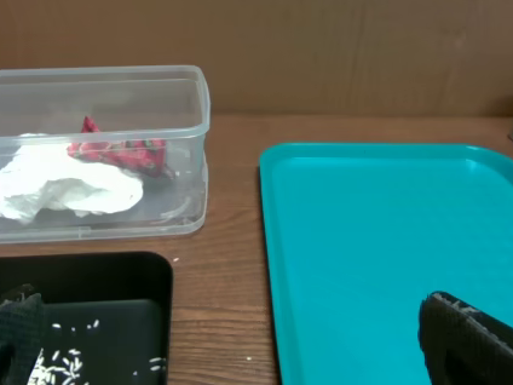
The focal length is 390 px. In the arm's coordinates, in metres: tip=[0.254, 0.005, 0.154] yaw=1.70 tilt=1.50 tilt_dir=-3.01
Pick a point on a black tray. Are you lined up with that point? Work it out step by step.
Black tray: pixel (105, 287)
Going straight down, the gripper lands: below the image
Offset right in the image ≈ -0.094 m
Offset up in the image ≈ 0.143 m
Image right, in the arm's axes = (cos(yaw), sin(yaw)) = (cos(1.70), sin(1.70)) = (-0.129, 0.992)
Image up, in the arm's axes = (-sin(yaw), cos(yaw)) = (-0.992, -0.129)
Move = offset right * image right + offset up * image up = -0.094 * (-0.129, 0.992) + 0.143 * (-0.992, -0.129) = (-0.130, -0.112) m
Goal = tip + move = (0.254, 0.005) + (-0.130, -0.112) = (0.124, -0.107) m
Distance to move = sqrt((-0.130)^2 + (-0.112)^2) = 0.172 m
Lined up (within 0.02 m)? 0.172 >= 0.02, so no
